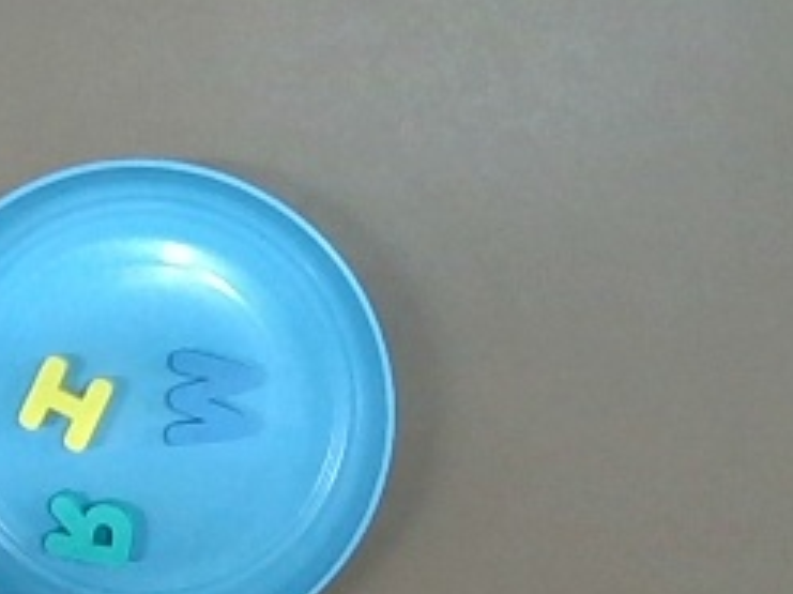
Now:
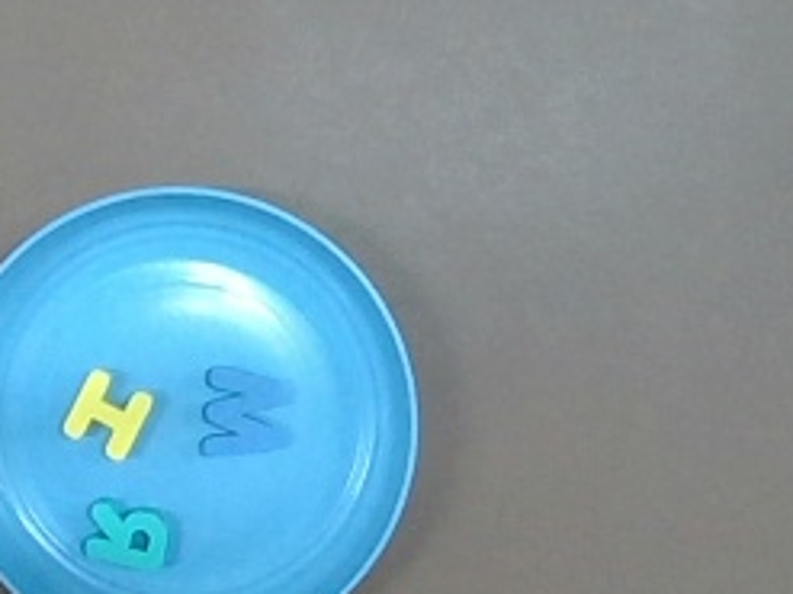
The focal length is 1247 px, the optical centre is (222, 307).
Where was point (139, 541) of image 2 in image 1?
[102, 535]
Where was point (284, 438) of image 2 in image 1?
[254, 424]
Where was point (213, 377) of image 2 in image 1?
[177, 361]
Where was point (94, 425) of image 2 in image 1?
[51, 415]
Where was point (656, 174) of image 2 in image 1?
[646, 135]
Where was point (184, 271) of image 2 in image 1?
[143, 249]
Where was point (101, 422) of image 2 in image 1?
[58, 411]
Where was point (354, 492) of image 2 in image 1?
[329, 480]
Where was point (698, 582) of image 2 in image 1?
[694, 566]
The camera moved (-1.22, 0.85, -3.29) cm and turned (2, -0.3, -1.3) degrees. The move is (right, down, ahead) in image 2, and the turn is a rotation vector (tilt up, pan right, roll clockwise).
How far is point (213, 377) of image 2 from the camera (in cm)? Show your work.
Match in image 1: (177, 361)
Lens distortion: small
Corrected for the turn = (177, 361) rotated by (-2, 0.3, 1.3) degrees = (182, 404)
Shift in x = 182 − 213 = -31 px
Pixels from centre = 182 − 222 = -40 px
Depth = (focal length × move right − pixels from centre × move ahead) / shift = (1247 × (-1.22) − (-40) × (-3.29)) / (-31) = (-1521.34 − 131.6) / (-31) = -1652.94 / (-31) = 53.3 cm
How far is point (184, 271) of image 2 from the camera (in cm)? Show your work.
Match in image 1: (143, 249)
Lens distortion: small
Corrected for the turn = (143, 249) rotated by (-2, 0.3, 1.3) degrees = (150, 291)
Shift in x = 150 − 184 = -34 px
Pixels from centre = 150 − 222 = -72 px
Depth = (focal length × move right − pixels from centre × move ahead) / shift = (1247 × (-1.22) − (-72) × (-3.29)) / (-34) = (-1521.34 − 236.88) / (-34) = -1758.22 / (-34) = 51.7 cm
